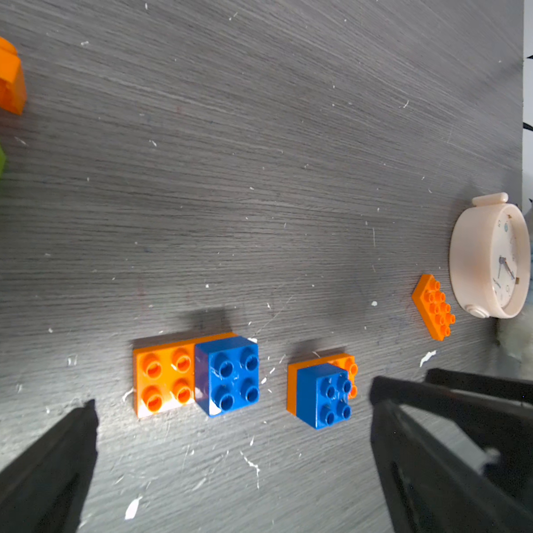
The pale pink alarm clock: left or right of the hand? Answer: right
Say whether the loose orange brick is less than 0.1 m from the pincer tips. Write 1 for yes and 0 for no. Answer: 0
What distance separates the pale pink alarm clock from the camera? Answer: 0.312 m
